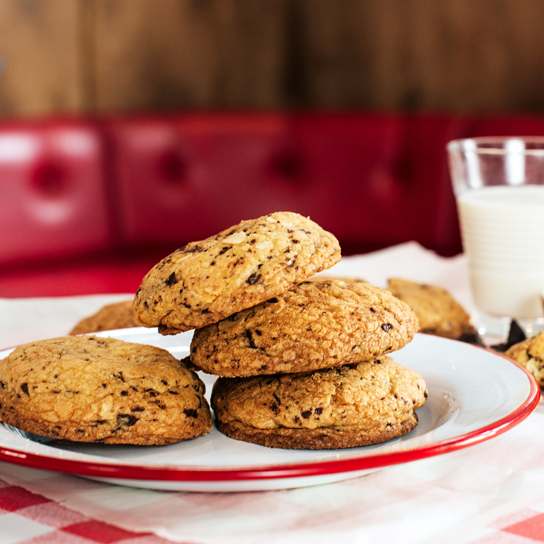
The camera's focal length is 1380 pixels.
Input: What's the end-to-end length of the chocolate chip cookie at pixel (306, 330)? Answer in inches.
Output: Roughly 3.6 inches.
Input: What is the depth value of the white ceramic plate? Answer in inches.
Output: 20.2 inches or so.
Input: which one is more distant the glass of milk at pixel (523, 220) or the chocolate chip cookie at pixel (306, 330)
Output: Farther: the glass of milk
